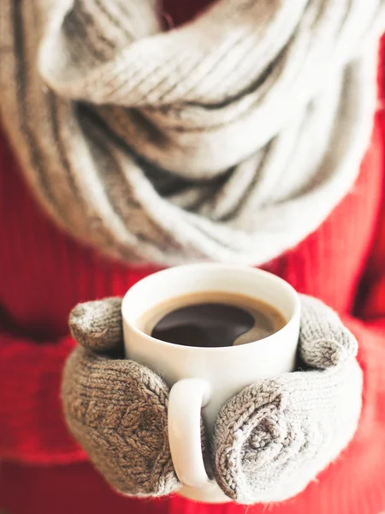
### The white mug less wide than 100mm?
yep

### What's the camera's distance to the gray mitten at x=292, y=416? Measure in millimeters.
349

### Give the true size of the coffee crema along its longest axis. Measure in millimeters.
73

### What's the camera's distance to the white mug? Measure in millimeters.
334

